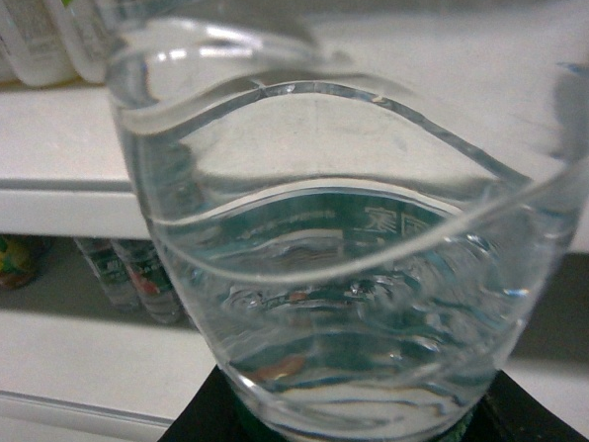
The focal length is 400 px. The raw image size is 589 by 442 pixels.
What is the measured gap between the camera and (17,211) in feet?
0.792

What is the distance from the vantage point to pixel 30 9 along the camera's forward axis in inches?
13.05

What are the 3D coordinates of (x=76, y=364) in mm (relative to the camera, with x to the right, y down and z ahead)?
(-269, 177, 484)

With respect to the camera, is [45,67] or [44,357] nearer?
[45,67]

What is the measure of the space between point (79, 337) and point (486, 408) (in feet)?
1.843

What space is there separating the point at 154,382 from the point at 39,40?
0.363m

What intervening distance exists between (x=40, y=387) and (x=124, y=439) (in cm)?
12.5

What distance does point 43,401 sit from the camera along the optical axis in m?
0.459

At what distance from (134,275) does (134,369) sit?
116 mm

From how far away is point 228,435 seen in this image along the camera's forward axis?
0.064 meters

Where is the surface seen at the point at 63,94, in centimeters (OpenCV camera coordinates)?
(-20.7, -11.4, 35.6)

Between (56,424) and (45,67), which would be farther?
(56,424)

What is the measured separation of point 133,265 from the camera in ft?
1.449

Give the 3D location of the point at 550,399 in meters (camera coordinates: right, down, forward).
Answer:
(0.248, 0.173, 0.371)

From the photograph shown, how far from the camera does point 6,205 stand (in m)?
0.241

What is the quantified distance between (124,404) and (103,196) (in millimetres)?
314

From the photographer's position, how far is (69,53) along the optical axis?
34.5cm

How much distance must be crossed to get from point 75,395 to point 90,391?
0.017 m

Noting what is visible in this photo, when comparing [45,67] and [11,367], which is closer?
[45,67]

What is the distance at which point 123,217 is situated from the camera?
22.7 centimetres

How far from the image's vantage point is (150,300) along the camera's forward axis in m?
0.477
